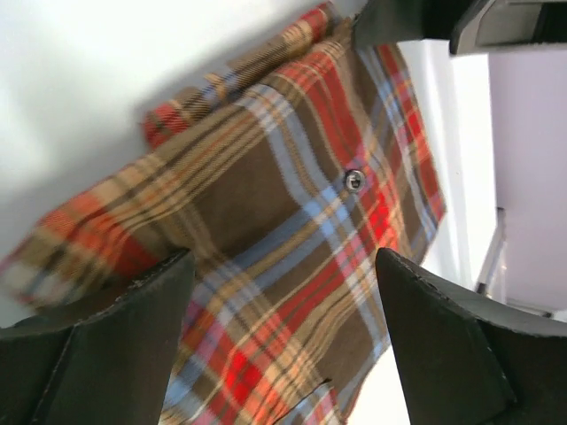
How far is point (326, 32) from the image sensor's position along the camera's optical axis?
20.9 centimetres

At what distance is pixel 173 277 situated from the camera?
0.412 feet

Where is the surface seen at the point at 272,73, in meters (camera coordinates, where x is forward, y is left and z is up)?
(0.174, 0.006, 0.069)

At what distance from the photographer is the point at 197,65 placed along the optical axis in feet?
0.51

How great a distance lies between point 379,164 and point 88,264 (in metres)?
0.18

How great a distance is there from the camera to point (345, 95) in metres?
0.20

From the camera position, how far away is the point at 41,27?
111mm

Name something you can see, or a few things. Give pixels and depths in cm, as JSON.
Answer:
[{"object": "plaid cloth", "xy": [292, 204], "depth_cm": 17.8}]

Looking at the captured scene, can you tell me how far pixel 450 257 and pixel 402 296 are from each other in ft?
1.36

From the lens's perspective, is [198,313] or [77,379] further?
[198,313]

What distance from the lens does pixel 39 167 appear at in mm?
113

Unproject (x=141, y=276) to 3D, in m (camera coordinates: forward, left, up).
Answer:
(0.111, 0.046, -0.021)

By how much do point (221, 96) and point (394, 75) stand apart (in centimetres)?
15.5

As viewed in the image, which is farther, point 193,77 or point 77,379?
point 193,77

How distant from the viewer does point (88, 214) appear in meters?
0.11

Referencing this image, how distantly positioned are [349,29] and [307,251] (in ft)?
0.45

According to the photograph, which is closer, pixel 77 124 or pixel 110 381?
pixel 110 381

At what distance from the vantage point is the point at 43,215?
114 mm
